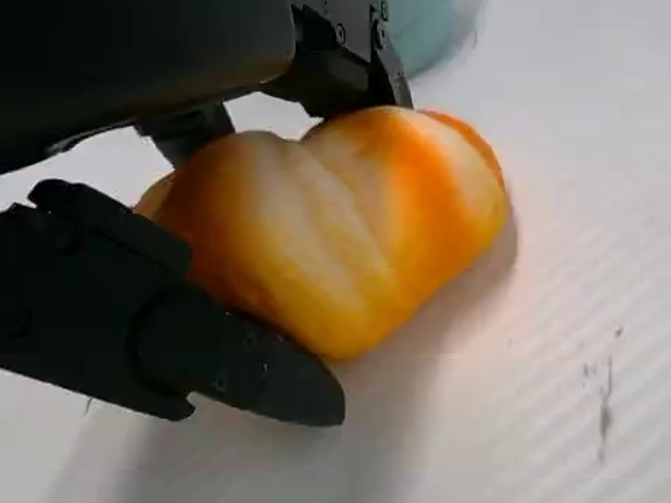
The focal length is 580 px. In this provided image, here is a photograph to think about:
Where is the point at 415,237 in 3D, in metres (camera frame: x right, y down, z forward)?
(0.018, -0.003, 0.132)

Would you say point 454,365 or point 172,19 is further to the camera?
point 454,365

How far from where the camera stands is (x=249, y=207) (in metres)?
0.116

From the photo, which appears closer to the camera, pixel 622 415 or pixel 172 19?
pixel 172 19

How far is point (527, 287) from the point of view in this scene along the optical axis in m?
0.145

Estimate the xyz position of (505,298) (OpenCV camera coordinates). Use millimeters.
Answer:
(42, 12, 145)

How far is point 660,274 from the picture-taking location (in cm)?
13.4

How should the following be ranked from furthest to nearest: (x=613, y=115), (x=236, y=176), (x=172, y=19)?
(x=613, y=115) > (x=236, y=176) > (x=172, y=19)

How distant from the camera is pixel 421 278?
134mm

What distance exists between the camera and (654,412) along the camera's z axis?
116 mm

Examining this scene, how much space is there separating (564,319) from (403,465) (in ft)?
0.162

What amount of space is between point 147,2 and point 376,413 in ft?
0.346

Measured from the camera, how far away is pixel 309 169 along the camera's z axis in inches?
4.98

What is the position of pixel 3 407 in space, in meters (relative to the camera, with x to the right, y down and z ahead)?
(-0.117, 0.055, 0.198)

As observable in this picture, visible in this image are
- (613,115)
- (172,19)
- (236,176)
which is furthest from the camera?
(613,115)

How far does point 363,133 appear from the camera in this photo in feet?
0.434

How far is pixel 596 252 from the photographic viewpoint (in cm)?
14.4

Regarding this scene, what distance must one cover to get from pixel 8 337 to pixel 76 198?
2.2 cm

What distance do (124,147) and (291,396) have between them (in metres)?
0.232

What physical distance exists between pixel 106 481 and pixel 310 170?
0.105 metres

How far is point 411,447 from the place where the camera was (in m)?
0.130

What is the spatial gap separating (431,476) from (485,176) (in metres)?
0.069

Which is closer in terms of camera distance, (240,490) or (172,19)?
(172,19)
